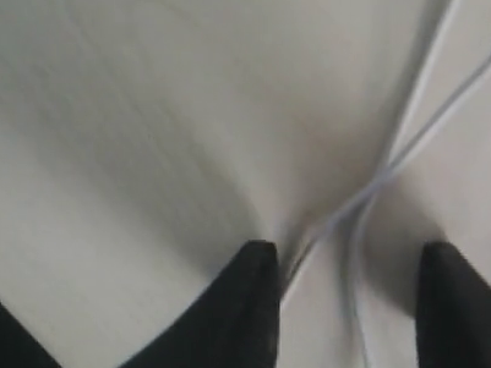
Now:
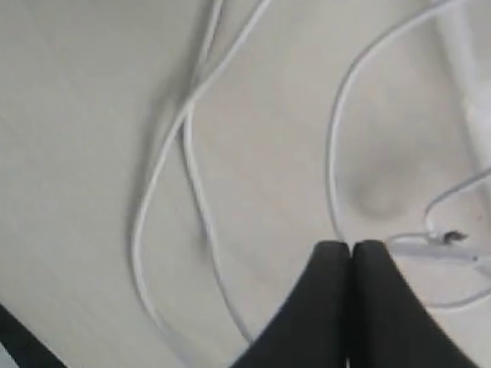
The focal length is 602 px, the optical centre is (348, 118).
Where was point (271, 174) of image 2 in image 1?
hidden
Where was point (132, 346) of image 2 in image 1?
out of view
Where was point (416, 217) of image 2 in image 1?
out of view
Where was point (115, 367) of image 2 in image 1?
out of view
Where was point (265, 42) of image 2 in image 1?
[453, 146]
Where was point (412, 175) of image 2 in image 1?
out of view
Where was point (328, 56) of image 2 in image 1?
out of view
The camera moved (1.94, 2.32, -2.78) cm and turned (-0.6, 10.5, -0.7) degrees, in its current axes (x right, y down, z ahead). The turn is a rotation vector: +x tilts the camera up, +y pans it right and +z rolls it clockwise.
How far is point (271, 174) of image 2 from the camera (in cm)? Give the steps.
Match in image 1: hidden, so can't triangulate
Depth ≈ 16.1 cm
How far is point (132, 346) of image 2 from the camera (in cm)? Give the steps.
Match in image 1: out of view, so can't triangulate
Depth ≈ 17.4 cm
